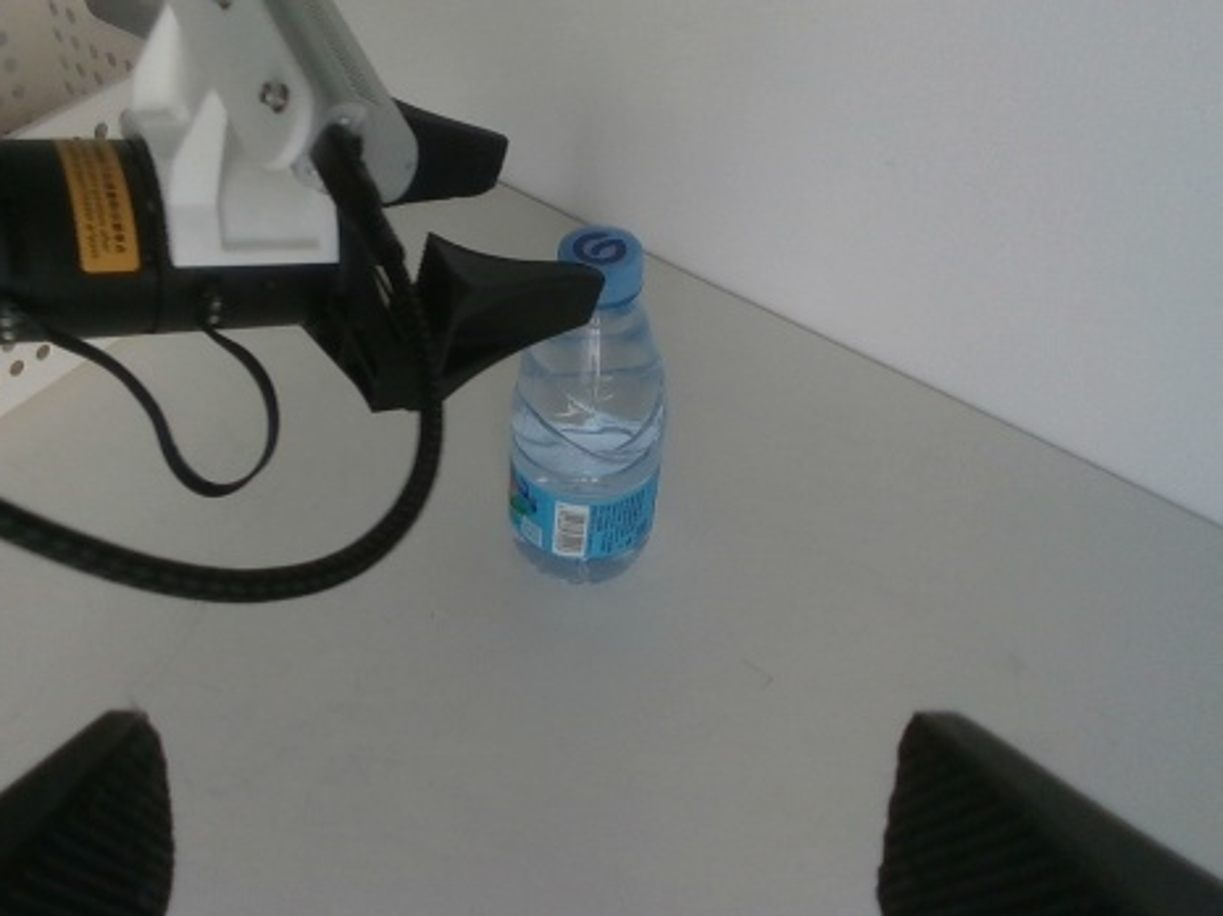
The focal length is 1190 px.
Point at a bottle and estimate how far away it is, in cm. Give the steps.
Location: (590, 372)
Edge pixels: (514, 404), (664, 404)
Size in the image = 664 - 514 = 150 px
True size ≈ 5.9 cm
Depth = focal length × true size / size in the image = 1190 × 5.9 / 150 = 46.8 cm
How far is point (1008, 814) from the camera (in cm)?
9.4
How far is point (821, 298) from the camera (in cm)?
64.2
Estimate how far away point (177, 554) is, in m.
0.55
